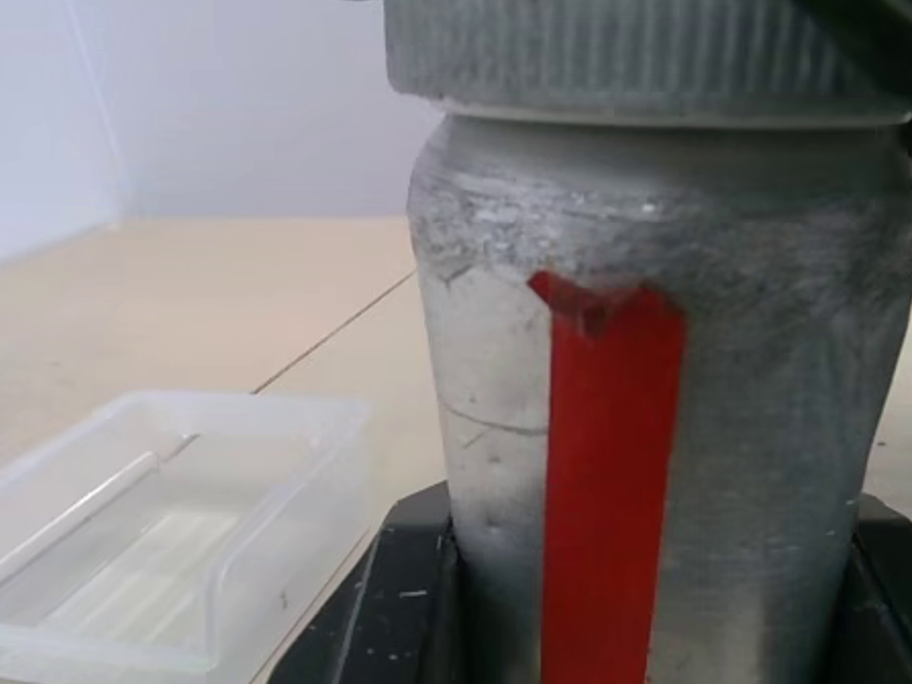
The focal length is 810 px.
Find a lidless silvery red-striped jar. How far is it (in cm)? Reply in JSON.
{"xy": [737, 211], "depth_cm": 5.5}
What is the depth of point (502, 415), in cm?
6.4
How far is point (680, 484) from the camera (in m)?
0.062
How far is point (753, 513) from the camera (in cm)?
6.3
